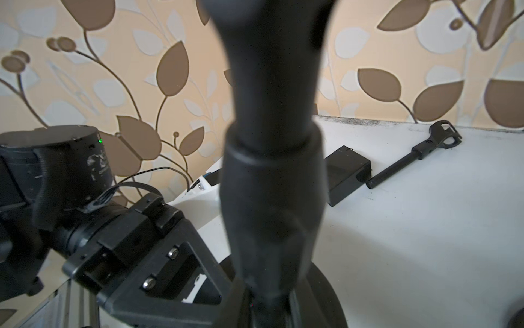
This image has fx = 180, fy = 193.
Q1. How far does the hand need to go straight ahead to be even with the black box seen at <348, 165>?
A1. roughly 251 millimeters

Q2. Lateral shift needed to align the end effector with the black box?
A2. right: 155 millimeters

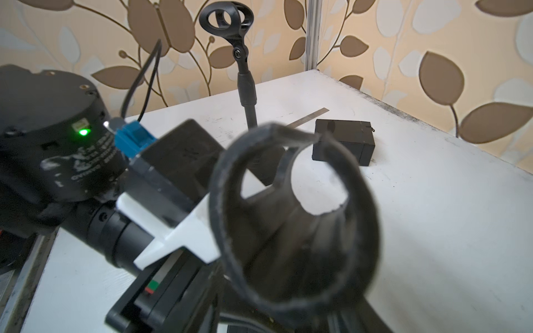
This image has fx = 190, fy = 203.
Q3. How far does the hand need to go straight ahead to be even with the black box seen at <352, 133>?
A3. roughly 259 millimeters

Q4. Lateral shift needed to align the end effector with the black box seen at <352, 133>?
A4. right: 143 millimeters

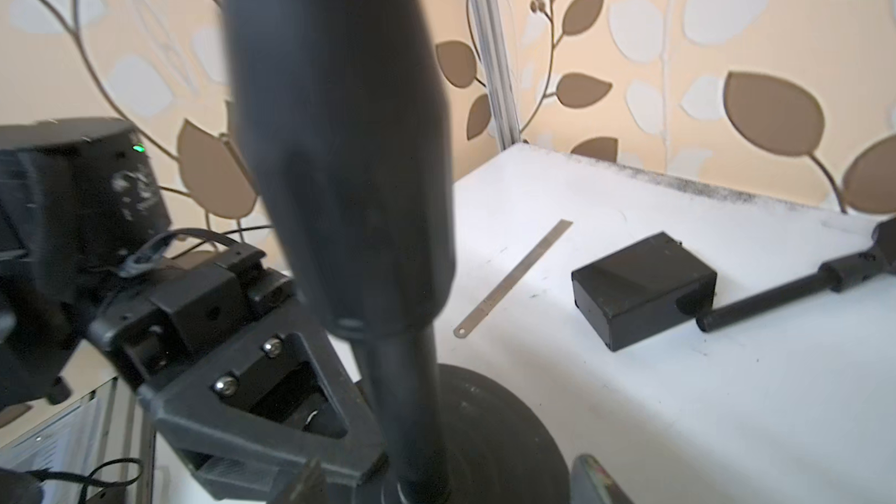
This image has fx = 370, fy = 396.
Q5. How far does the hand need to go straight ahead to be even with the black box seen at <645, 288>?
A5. roughly 221 millimeters

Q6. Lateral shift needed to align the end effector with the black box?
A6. right: 174 millimeters

